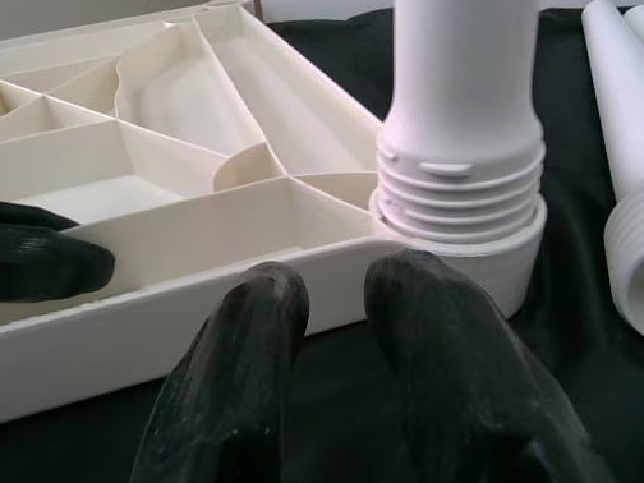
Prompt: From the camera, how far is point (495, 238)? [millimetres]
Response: 148 mm

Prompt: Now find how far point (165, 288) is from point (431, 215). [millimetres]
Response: 76 mm

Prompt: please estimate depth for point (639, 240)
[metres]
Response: 0.152 m

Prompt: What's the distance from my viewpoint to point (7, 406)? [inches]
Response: 5.8 in

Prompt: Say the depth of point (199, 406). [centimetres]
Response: 6.1 cm

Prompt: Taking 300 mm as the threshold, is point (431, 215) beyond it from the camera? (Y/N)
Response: N

